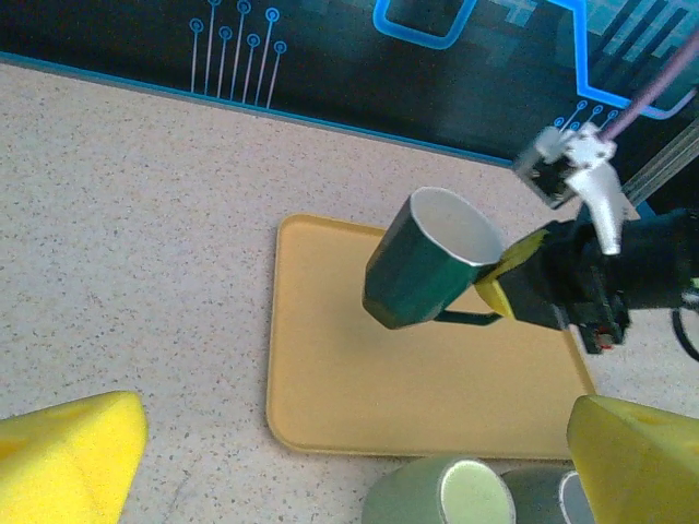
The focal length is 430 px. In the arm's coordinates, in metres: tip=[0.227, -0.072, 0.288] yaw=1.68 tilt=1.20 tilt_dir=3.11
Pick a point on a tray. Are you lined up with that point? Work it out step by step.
Tray: at (360, 383)
Where the gripper would land if it went straight down: below the picture
Error right in the picture ≈ 0.105 m
Error up in the picture ≈ 0.141 m
Picture right, in the arm's axes = (cos(yaw), sin(yaw)) = (cos(1.68), sin(1.68)) = (-0.109, 0.994)
Picture up, in the arm's axes = (-sin(yaw), cos(yaw)) = (-0.994, -0.109)
Move = error right × picture right + error up × picture up = 0.105 × (-0.109, 0.994) + 0.141 × (-0.994, -0.109) = (-0.152, 0.089) m
Target = tip + move = (0.227, -0.072) + (-0.152, 0.089) = (0.075, 0.017) m
Distance to move = √((-0.152)² + 0.089²) = 0.176 m
Lined up (within 0.02 m)? 0.176 ≥ 0.02, so no
